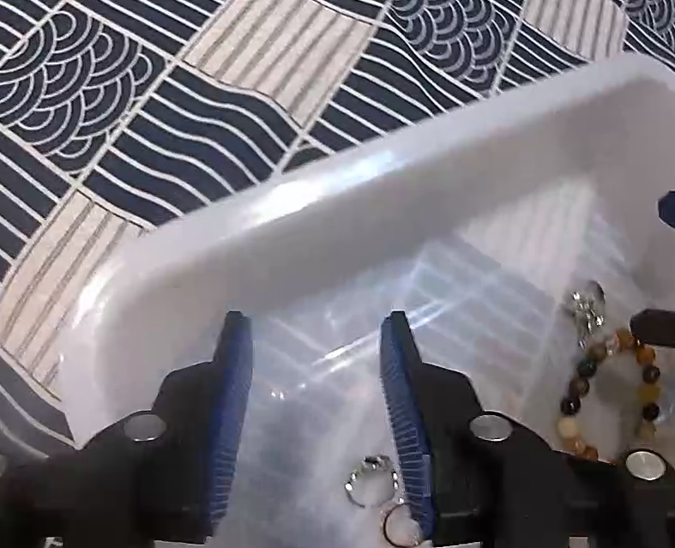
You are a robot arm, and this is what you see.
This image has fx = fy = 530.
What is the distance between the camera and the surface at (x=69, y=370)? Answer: ~12 centimetres
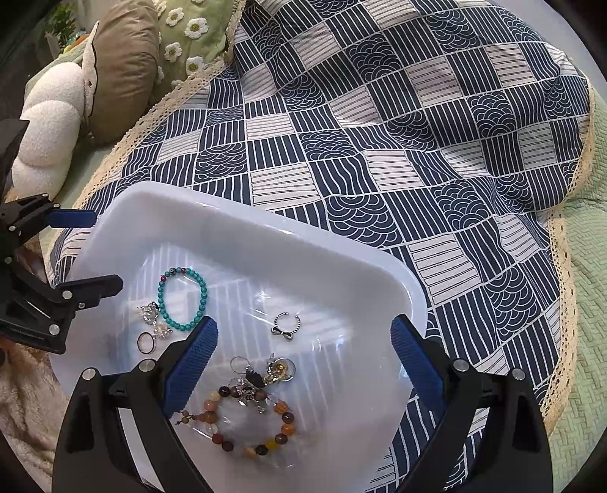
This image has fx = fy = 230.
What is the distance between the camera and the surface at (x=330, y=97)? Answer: ~34 centimetres
